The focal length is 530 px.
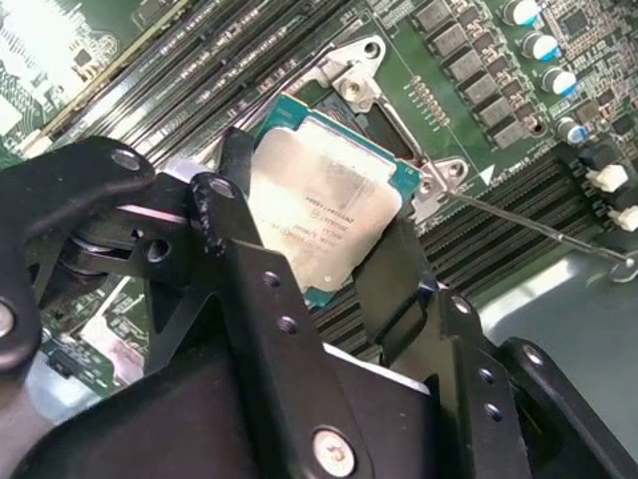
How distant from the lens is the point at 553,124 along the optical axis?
0.20 m

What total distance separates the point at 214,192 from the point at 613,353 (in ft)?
0.52

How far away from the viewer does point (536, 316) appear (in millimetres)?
224

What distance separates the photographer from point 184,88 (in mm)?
179

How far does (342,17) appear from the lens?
174mm

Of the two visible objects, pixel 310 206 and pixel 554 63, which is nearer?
pixel 310 206

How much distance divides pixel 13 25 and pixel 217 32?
2.69 inches

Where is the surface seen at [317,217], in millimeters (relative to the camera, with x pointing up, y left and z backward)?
(6, 1, -143)

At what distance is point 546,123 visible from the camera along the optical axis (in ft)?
0.65

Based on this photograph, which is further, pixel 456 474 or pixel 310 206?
pixel 310 206

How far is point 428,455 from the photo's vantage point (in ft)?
0.26

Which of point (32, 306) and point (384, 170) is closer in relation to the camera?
point (32, 306)

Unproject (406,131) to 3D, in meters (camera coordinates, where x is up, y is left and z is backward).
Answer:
(0.038, -0.030, -0.186)

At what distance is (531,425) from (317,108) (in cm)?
12.1

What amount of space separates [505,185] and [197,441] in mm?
175

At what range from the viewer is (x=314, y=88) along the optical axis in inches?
7.26

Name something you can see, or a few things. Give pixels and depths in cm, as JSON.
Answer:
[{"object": "cpu", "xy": [314, 194], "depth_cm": 14.0}]

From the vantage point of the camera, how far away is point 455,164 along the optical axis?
0.20 m
